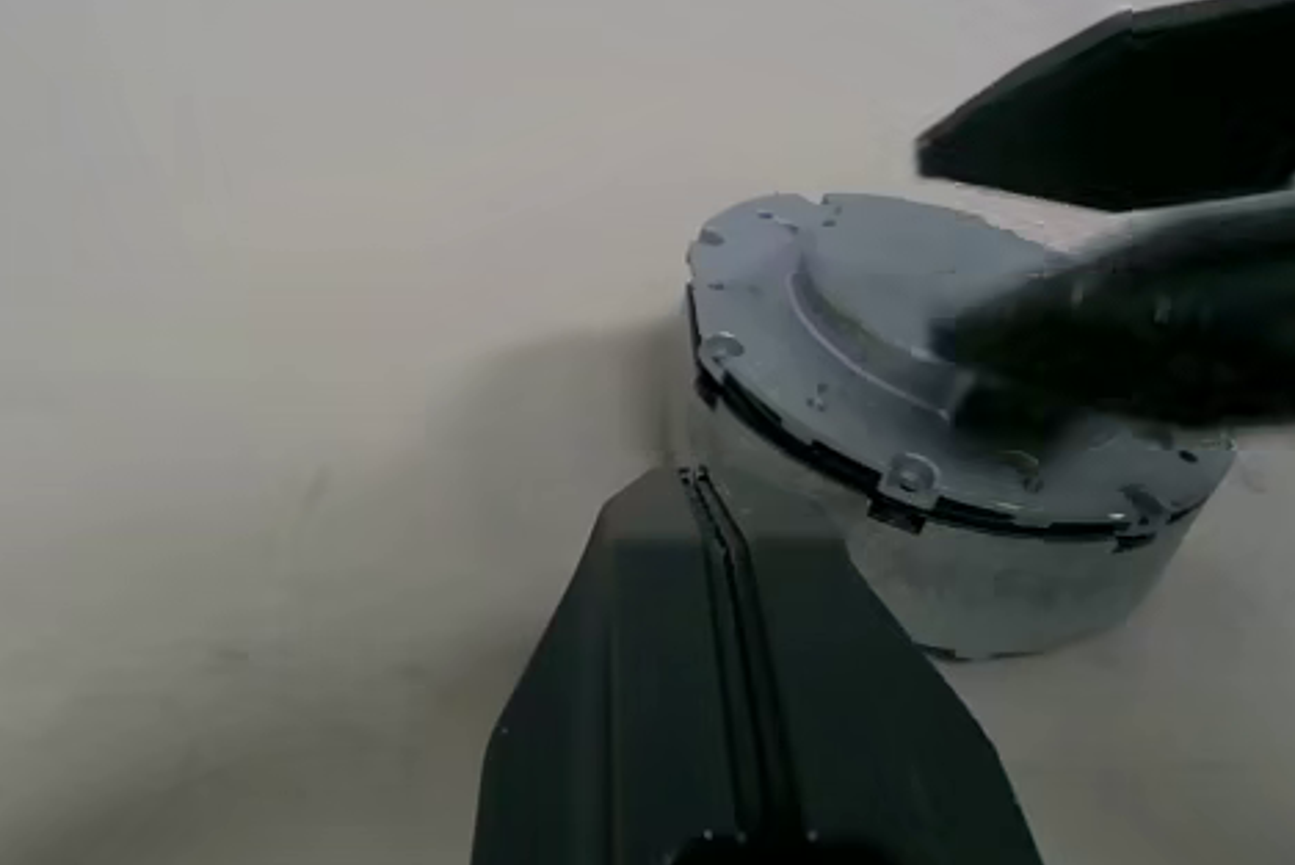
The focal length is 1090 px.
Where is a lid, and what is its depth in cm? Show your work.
Pixel: (879, 338)
Edges: (692, 251), (1217, 485)
Size in the image = sqrt((1217 - 692)^2 + (485 - 251)^2) = 575 px
Physical size: about 8.6 cm
Depth = focal length * physical size / size in the image = 1090 * 8.6 / 575 = 16.3 cm
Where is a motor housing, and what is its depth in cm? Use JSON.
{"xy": [1017, 570], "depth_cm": 14.5}
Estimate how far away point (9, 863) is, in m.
0.120
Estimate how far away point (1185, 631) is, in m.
0.177
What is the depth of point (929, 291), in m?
0.168
